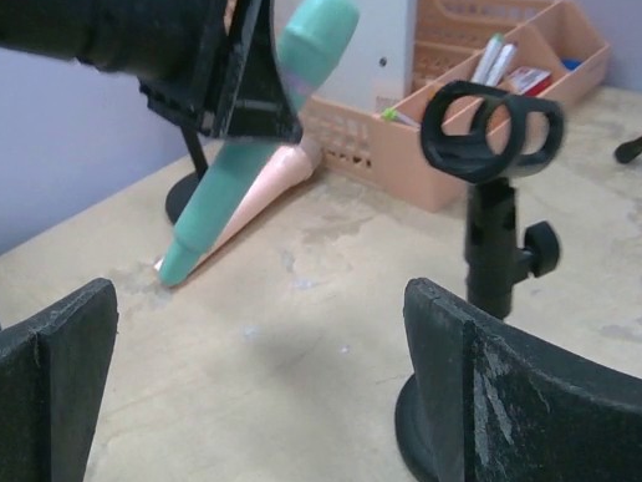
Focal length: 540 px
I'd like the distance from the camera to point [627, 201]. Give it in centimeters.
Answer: About 50.8 centimeters.
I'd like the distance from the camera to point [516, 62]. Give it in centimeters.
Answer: About 64.5 centimeters.
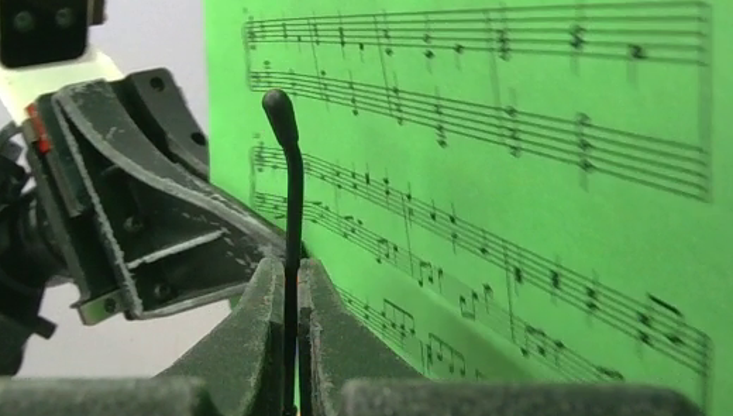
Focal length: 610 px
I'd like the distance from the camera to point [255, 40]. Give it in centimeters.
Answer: About 19.0 centimeters.
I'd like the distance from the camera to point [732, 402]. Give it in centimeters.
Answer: About 8.6 centimeters.
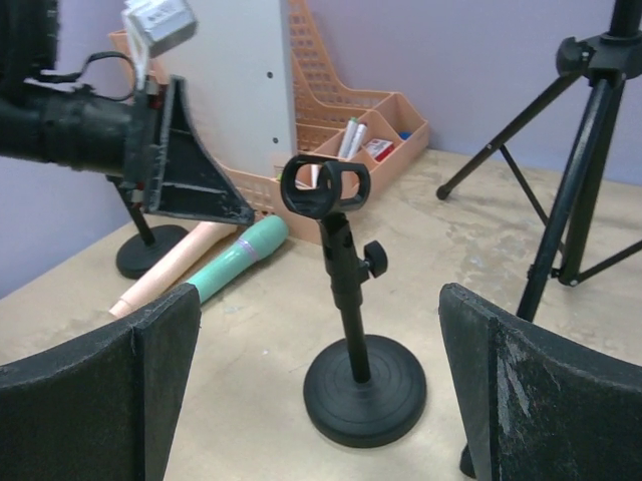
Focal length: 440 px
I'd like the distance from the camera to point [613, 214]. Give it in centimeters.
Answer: About 53.9 centimeters.
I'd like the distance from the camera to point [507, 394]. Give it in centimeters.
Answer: About 9.5 centimeters.
